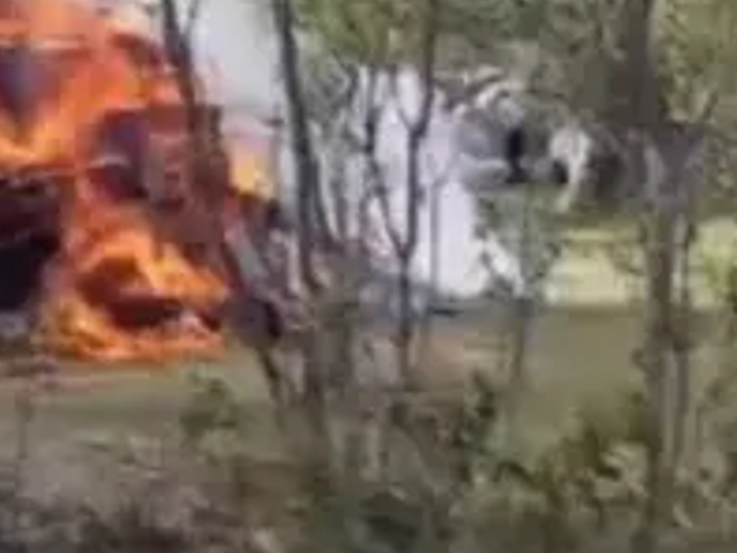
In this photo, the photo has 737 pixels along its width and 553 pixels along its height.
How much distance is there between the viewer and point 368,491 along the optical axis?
5.29 meters

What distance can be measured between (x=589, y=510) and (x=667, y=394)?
115cm

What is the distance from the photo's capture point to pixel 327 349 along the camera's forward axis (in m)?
6.01

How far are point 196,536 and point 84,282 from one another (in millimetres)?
1618

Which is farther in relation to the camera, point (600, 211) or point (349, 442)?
point (600, 211)

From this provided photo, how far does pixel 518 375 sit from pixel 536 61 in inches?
28.4

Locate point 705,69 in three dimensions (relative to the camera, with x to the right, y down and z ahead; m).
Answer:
(0.78, -0.48, 6.77)

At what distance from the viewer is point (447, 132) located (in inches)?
260

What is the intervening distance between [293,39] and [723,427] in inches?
52.2

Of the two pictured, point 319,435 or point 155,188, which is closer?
point 319,435

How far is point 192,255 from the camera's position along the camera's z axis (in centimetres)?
662

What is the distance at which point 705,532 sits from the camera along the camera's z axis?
5.62m

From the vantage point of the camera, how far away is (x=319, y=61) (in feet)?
20.9

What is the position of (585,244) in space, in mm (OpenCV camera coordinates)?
(509, -75, 6849)

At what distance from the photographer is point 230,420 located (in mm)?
6047

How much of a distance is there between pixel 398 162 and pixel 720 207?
89 cm

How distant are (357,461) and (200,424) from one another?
717 mm

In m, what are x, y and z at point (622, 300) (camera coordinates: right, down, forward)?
(0.59, 0.06, 6.81)

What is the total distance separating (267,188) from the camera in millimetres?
6352

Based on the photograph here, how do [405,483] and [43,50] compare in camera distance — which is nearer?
[405,483]

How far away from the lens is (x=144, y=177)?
694 cm
